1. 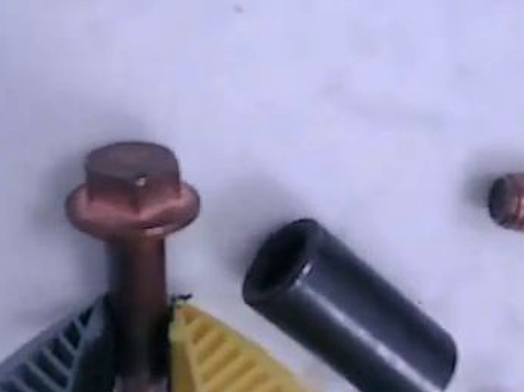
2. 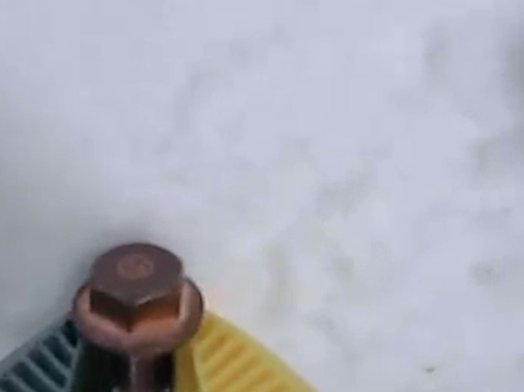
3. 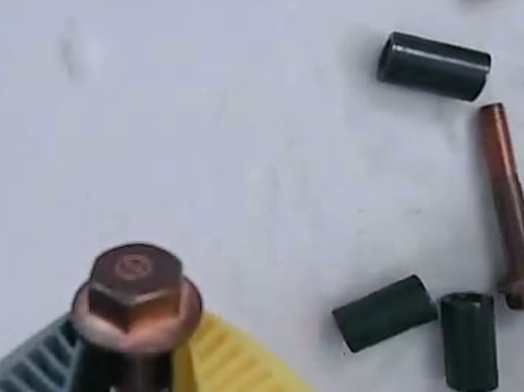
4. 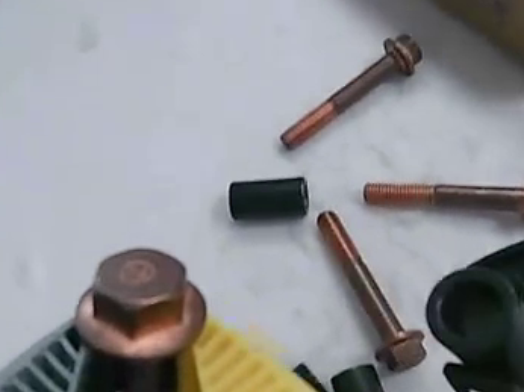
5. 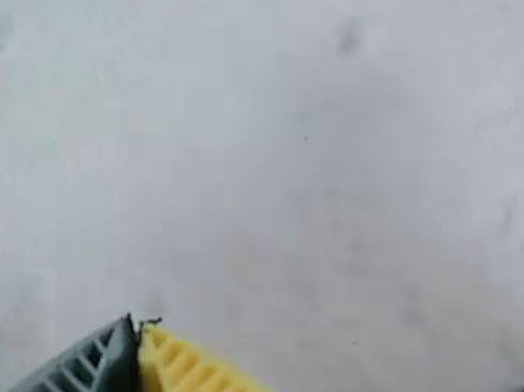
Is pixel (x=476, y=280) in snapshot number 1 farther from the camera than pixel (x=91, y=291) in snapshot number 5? No.
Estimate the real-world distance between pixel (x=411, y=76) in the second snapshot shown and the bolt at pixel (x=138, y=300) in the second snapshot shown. 54 millimetres.
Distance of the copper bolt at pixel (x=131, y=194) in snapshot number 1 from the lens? 101 millimetres.
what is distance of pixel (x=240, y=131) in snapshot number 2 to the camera 110 millimetres.
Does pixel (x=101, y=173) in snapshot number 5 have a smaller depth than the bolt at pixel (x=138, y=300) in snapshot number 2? No.
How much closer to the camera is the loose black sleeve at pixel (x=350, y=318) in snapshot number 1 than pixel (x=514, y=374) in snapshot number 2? 24 millimetres.
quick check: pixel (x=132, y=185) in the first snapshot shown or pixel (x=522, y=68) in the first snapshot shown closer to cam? Pixel (x=132, y=185) in the first snapshot shown.
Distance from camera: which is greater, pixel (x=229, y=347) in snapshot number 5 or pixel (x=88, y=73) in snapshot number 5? Pixel (x=88, y=73) in snapshot number 5.
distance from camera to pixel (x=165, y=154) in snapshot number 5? 247 millimetres.
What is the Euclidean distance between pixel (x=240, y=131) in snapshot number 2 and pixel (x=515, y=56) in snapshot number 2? 43 millimetres.
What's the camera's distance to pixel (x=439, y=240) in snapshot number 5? 233 millimetres.
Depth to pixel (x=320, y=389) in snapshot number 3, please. 265 millimetres.
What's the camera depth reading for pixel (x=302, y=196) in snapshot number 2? 116 millimetres.
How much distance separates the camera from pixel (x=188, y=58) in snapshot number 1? 113 millimetres.
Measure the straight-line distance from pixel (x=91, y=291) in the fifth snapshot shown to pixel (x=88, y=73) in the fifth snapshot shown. 93 millimetres.
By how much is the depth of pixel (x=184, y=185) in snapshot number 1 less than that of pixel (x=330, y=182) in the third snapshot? 156 millimetres.
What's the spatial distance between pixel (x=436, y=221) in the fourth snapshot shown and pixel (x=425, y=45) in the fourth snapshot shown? 93 millimetres.
